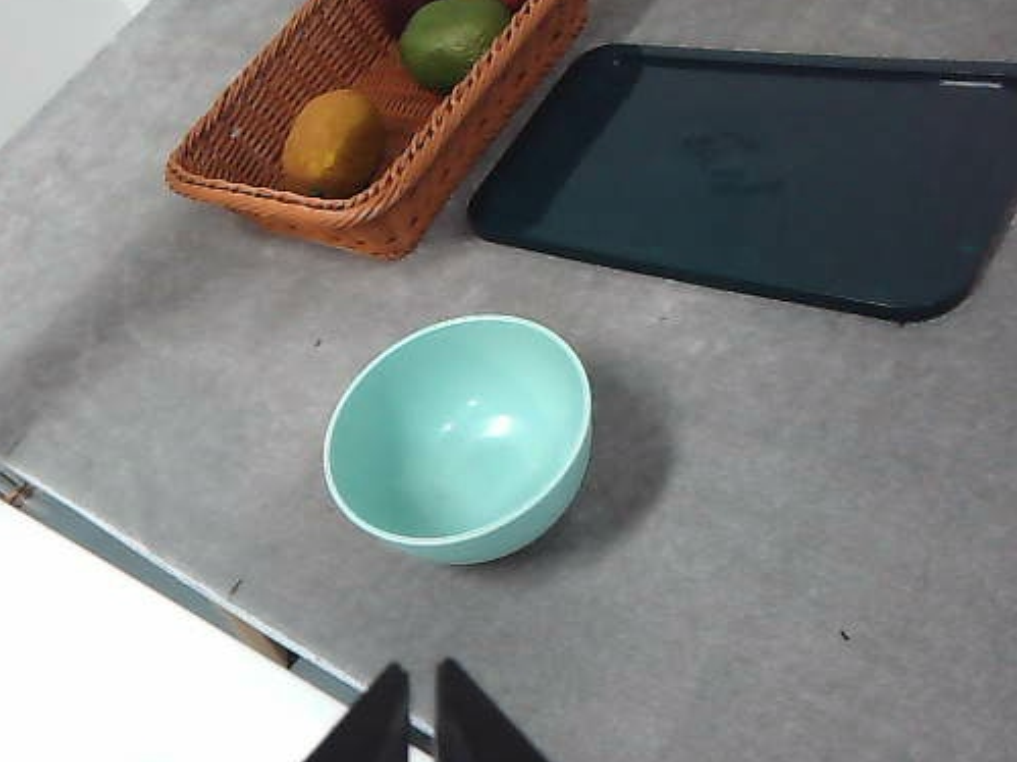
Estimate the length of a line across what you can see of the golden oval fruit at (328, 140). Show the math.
True size ≈ 5.9 cm
Edge pixels: (287, 133), (381, 151)
Size in the image = sqrt((381 - 287)^2 + (151 - 133)^2) = 96 px
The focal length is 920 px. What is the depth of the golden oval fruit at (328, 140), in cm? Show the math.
Distance from the camera = focal length * true size / size in the image = 920 * 5.9 / 96 = 56.5 cm
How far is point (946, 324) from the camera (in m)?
0.39
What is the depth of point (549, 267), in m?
0.50
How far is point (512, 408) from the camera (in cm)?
45.2
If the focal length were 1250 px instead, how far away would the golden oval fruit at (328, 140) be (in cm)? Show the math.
Distance from the camera = focal length * true size / size in the image = 1250 * 5.9 / 96 = 76.8 cm
